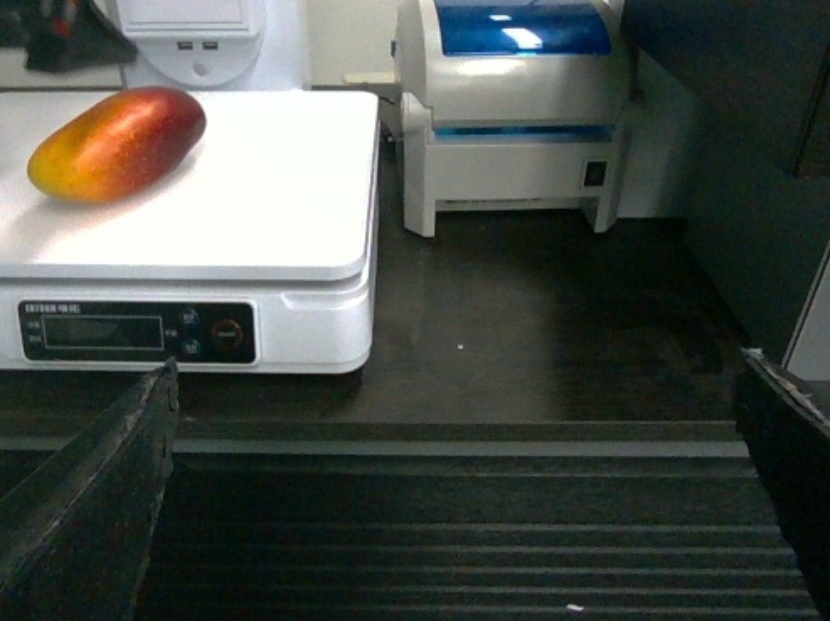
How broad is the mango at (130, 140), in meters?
I'd say 0.057 meters.
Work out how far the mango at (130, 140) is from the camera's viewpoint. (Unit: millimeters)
It's roughly 404 millimeters from the lens.
